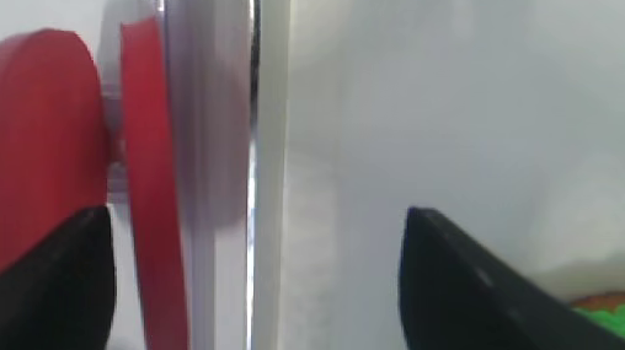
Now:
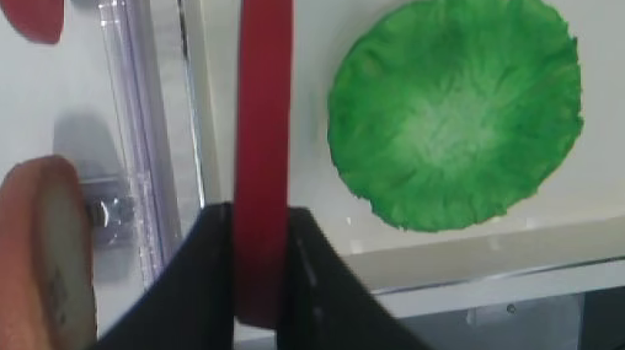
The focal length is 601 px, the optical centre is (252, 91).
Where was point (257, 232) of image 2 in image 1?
moved
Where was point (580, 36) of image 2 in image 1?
out of view
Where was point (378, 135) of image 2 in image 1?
out of view
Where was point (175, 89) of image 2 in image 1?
[233, 338]
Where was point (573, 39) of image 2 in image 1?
out of view
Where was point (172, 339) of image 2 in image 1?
on the gripper
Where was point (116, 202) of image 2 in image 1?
out of view
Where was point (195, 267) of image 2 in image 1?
on the gripper
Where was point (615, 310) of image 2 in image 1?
out of view
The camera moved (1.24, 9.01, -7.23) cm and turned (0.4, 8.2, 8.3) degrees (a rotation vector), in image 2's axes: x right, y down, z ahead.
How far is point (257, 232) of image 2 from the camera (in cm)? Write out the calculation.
Same point in image 1: it moved, so can't triangulate
Estimated depth ≈ 9.4 cm
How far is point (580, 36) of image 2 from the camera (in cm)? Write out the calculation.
Same point in image 1: out of view, so can't triangulate
Estimated depth ≈ 29.8 cm
